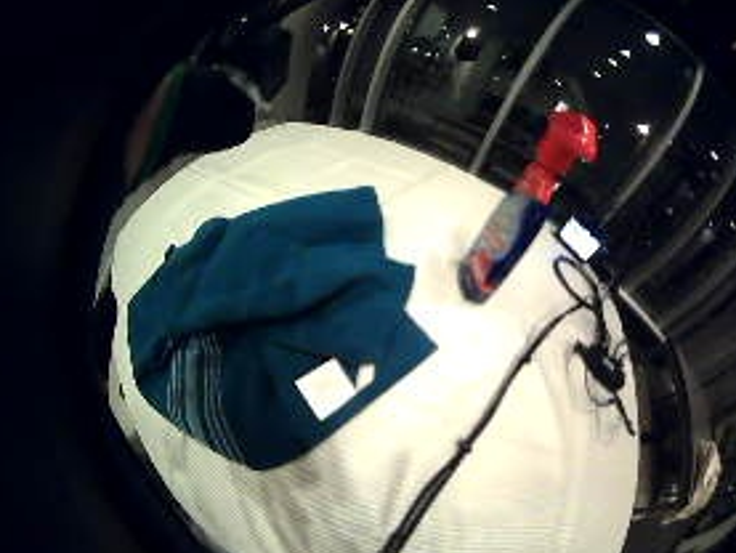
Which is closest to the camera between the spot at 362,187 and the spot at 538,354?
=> The spot at 538,354.
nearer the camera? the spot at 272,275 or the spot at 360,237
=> The spot at 272,275.
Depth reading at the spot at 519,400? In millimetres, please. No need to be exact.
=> About 167 mm.
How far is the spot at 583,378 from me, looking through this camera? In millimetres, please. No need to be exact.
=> About 176 mm.
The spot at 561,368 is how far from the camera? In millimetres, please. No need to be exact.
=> About 191 mm.
